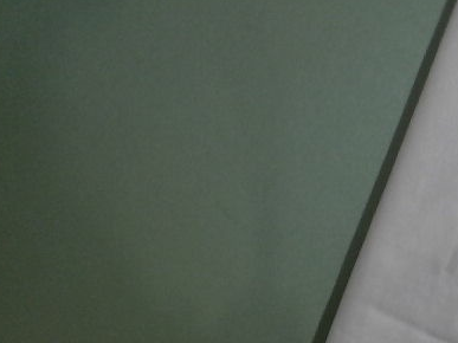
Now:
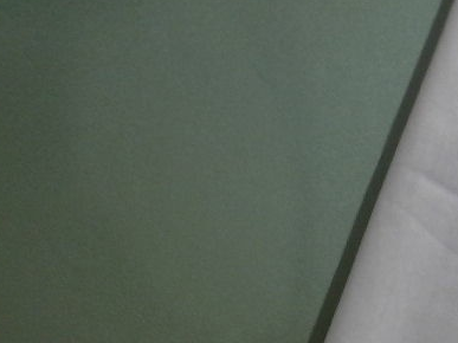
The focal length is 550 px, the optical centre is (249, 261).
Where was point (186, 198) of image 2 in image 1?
[157, 332]
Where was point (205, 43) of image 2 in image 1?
[175, 191]
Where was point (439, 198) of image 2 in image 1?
[388, 325]
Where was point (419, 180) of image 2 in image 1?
[370, 309]
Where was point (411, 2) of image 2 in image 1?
[362, 149]
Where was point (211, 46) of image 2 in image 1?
[181, 194]
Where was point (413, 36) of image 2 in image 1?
[364, 178]
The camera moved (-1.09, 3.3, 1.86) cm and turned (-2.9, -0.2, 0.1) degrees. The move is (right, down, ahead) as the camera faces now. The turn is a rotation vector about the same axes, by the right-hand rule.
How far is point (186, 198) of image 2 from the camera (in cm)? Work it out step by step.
In image 1: (157, 332)
Lens distortion: small
Corrected for the turn = (157, 332) rotated by (2.9, 0.2, -0.1) degrees = (160, 304)
Disparity in y = 304 - 198 = 106 px
Pixels from centre = 304 - 261 = 43 px
Depth = (focal length * move down - pixels from centre * move ahead) / disparity = (550 * 3.3 - 43 * 1.86) / 106 = (1815 - 79.98) / 106 = 1735.02 / 106 = 16.4 cm
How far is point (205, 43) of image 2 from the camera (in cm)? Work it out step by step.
In image 1: (175, 191)
Lens distortion: small
Corrected for the turn = (175, 191) rotated by (2.9, 0.2, -0.1) degrees = (176, 163)
Disparity in y = 163 - 43 = 120 px
Pixels from centre = 163 - 261 = -98 px
Depth = (focal length * move down - pixels from centre * move ahead) / disparity = (550 * 3.3 - (-98) * 1.86) / 120 = (1815 - (-182.28)) / 120 = 1997.28 / 120 = 16.6 cm
